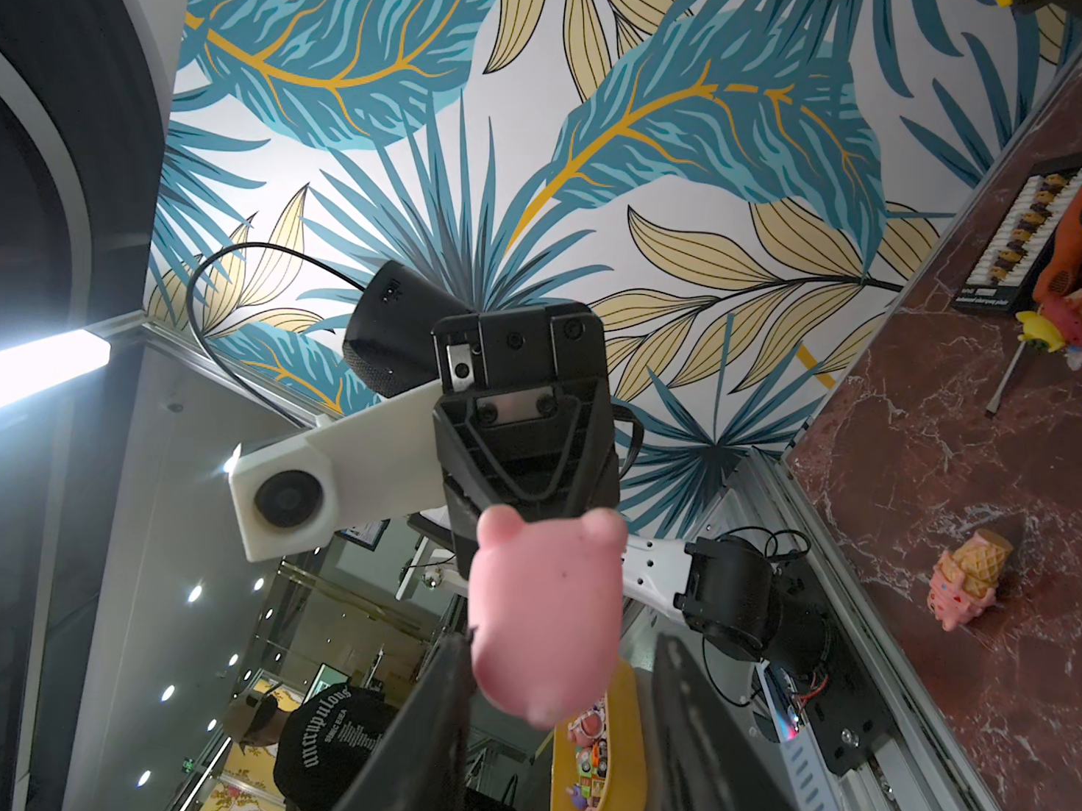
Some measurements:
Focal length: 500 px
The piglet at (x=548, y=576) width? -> Maybe 3.1 centimeters.
